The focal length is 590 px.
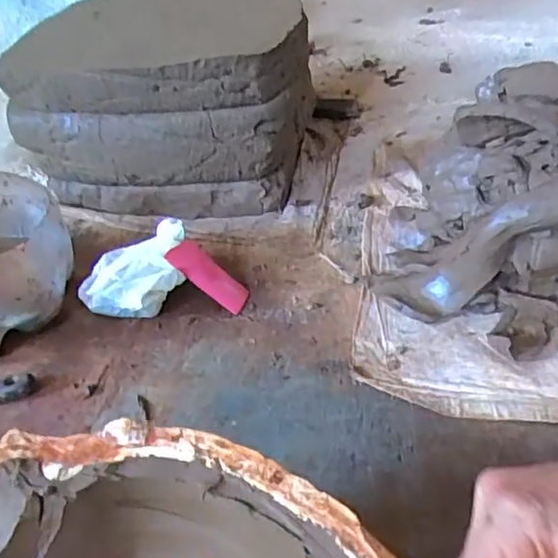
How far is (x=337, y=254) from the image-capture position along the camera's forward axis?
2.529ft

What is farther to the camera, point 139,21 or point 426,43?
point 426,43

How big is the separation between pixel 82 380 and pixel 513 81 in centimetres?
55.5

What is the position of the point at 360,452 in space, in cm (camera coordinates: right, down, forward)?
(7.5, 16.1, 55.6)

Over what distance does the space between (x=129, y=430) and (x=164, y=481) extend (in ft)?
0.13

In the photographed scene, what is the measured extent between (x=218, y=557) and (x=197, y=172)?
532 millimetres

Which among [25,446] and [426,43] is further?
[426,43]

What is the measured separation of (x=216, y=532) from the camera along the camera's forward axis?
402 millimetres

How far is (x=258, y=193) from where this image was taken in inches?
33.26

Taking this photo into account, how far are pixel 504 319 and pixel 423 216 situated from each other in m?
0.21

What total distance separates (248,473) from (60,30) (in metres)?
0.80

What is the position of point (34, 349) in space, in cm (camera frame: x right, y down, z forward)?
(-28.4, 8.2, 68.8)

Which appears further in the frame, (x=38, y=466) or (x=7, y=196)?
(x=7, y=196)

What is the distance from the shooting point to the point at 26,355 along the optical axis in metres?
0.69

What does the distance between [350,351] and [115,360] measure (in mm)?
262

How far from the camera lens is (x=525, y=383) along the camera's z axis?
0.59 metres

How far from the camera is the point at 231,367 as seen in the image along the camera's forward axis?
0.64 m

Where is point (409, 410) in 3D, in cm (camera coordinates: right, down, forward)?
(12.8, 12.9, 58.4)

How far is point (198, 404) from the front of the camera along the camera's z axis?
0.61 metres

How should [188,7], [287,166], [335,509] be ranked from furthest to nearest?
1. [188,7]
2. [287,166]
3. [335,509]

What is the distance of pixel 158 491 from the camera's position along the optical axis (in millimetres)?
393

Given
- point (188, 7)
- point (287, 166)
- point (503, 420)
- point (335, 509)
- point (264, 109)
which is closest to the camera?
point (335, 509)

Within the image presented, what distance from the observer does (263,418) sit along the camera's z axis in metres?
0.59
